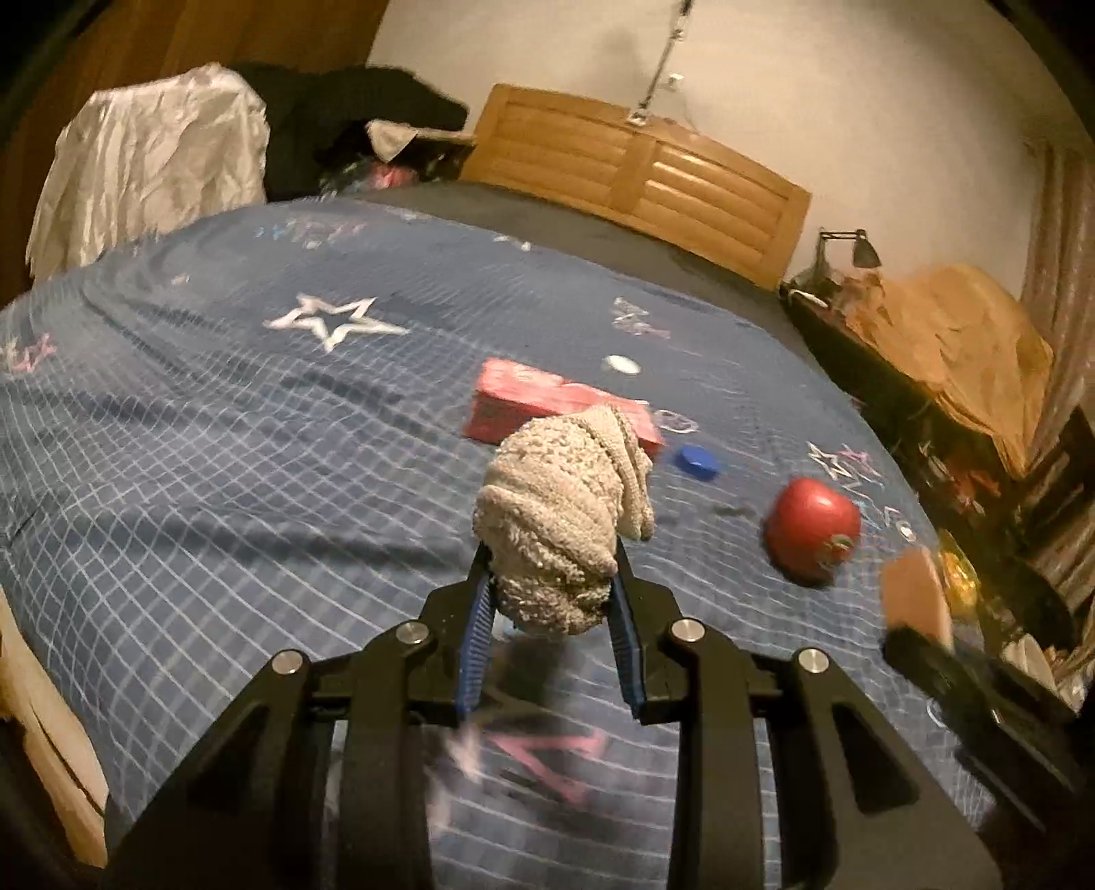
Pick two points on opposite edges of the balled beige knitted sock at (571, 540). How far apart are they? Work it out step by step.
Real size: about 5.5 cm
Opposite edges: (547, 418), (589, 628)
Size in pixels = sqrt((589 - 547)^2 + (628 - 418)^2) = 214 px
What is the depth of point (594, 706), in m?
0.159
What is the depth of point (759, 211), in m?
1.434
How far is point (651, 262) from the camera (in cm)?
115.6
